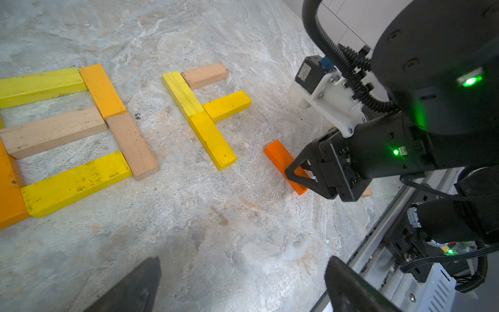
Operator: Tell me how far the end effector's fingertips are from the orange block seen at (279, 156). Use cm. Round it.
Robot: Around 20 cm, I'd say.
Operator: The yellow building block seen at (37, 87) within 21 cm of the fingers' ends? (Y/N)
Robot: N
